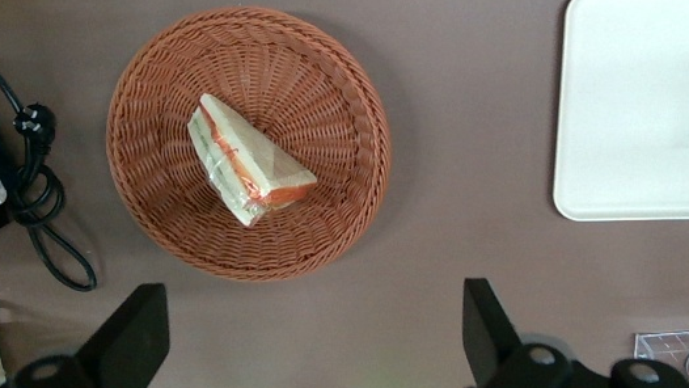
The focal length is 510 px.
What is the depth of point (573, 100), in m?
0.555
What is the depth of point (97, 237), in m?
0.600
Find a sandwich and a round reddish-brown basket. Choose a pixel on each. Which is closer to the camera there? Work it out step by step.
Sandwich: at (245, 164), depth ≈ 47.2 cm
Round reddish-brown basket: at (315, 60), depth ≈ 53.3 cm
Depths: 47.2 < 53.3
Closer to the camera: sandwich
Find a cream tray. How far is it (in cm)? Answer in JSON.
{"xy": [641, 127], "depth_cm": 56.2}
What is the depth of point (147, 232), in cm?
54.1
